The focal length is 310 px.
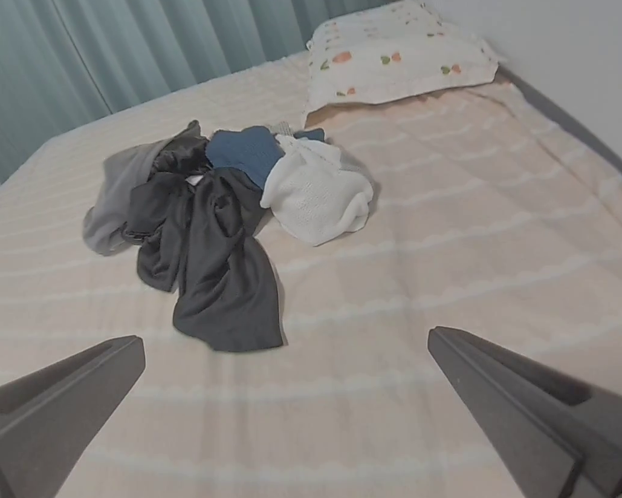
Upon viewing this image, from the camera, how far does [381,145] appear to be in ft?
1.697

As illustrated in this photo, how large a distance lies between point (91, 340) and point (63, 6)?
1791mm

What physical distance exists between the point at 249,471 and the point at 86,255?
497mm

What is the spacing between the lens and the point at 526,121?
45.0 cm

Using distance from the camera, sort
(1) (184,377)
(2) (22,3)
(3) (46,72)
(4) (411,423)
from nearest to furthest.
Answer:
(4) (411,423)
(1) (184,377)
(2) (22,3)
(3) (46,72)

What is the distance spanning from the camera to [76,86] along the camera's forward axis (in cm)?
135.4

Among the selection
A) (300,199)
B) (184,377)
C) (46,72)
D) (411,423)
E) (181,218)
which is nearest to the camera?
(411,423)

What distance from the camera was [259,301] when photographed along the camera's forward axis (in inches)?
14.38

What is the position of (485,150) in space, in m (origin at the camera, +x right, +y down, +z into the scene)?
(0.279, -0.144, 0.447)

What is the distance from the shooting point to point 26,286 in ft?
1.643

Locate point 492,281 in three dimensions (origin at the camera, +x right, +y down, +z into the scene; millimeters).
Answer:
(196, 41, 320)

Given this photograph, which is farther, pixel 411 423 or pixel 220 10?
pixel 220 10

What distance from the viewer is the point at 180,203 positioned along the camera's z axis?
1.543 ft

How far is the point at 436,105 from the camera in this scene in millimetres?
560

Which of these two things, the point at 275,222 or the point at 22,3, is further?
the point at 22,3

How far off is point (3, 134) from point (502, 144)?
9.602 ft

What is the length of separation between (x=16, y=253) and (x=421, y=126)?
3.209ft

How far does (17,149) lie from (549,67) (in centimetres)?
296.7

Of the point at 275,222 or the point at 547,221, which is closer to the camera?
the point at 547,221

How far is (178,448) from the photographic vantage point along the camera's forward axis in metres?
0.280

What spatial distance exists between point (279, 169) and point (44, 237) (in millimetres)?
658

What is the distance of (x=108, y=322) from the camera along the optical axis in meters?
0.406

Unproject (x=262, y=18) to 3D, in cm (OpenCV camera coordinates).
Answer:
(-21.3, -106.2, 119.0)
